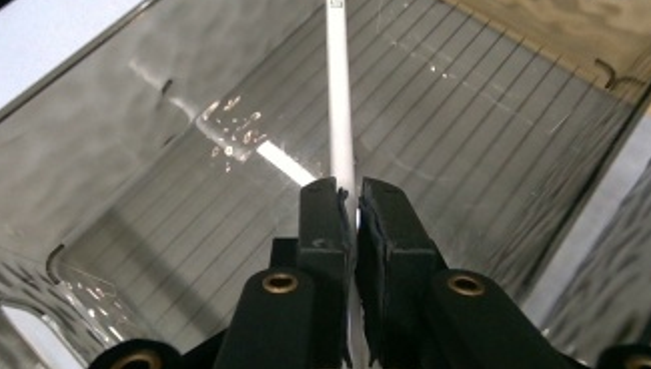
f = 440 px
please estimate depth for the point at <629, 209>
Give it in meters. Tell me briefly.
The point at <629, 209> appears at a camera distance of 0.19 m.
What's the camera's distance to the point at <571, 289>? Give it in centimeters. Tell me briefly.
The point at <571, 289> is at a depth of 18 cm.
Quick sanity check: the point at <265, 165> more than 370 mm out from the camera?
no
